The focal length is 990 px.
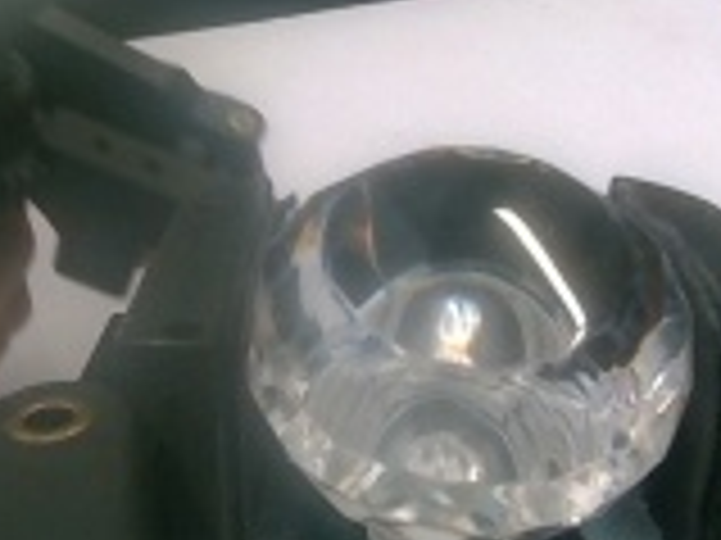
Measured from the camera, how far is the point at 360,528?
8.5 centimetres

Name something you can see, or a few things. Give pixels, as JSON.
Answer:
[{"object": "glass ball", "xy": [460, 347]}]

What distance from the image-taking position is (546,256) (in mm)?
84

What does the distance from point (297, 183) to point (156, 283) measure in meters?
0.30

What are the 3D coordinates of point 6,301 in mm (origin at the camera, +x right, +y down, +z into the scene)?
(-77, 7, 214)

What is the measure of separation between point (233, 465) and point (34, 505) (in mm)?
22

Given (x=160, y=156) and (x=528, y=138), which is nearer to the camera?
(x=160, y=156)

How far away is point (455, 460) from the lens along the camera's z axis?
0.08 metres

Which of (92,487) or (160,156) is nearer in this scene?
(92,487)

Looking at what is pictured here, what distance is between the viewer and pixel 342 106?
430 millimetres

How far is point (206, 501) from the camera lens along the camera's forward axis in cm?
7.9

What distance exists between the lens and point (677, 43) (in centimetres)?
49.2

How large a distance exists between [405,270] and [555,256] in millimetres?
13

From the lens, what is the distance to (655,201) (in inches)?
3.93

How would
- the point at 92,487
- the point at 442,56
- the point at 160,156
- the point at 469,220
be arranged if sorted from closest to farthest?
1. the point at 92,487
2. the point at 469,220
3. the point at 160,156
4. the point at 442,56

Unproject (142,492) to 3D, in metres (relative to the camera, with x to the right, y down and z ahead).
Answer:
(-0.015, 0.015, 0.067)

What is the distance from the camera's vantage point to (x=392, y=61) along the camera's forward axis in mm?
465

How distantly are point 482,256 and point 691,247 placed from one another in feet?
0.07
